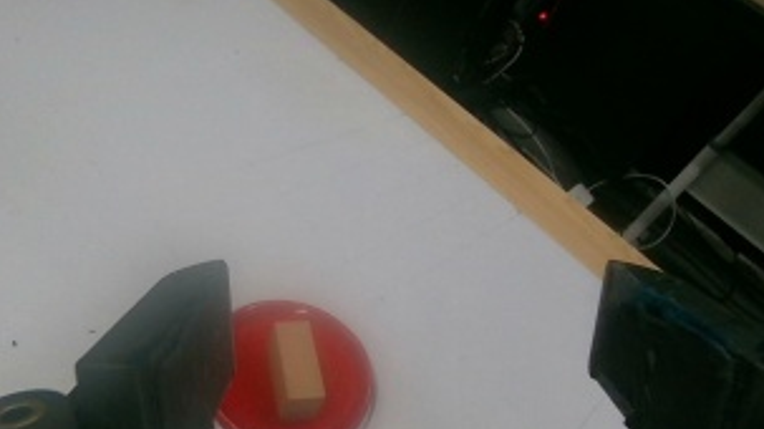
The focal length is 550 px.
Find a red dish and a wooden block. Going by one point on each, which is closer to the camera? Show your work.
Red dish: at (341, 387), depth ≈ 24.0 cm
Wooden block: at (298, 369), depth ≈ 21.4 cm
Compare the depths: 21.4 < 24.0
Closer to the camera: wooden block
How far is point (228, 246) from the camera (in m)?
0.291
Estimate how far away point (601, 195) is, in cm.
173.0
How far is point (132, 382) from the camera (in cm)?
6.5
